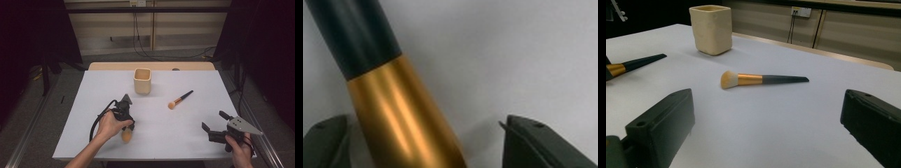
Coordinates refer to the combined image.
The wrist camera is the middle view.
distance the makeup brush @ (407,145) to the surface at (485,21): 5.6 cm
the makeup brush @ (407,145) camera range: 7.6 cm
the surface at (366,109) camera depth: 7.5 cm
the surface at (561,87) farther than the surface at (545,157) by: 5.2 cm
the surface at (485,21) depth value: 11.5 cm
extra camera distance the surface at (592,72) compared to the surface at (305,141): 6.1 cm
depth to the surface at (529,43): 12.3 cm
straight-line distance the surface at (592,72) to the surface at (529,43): 2.9 cm
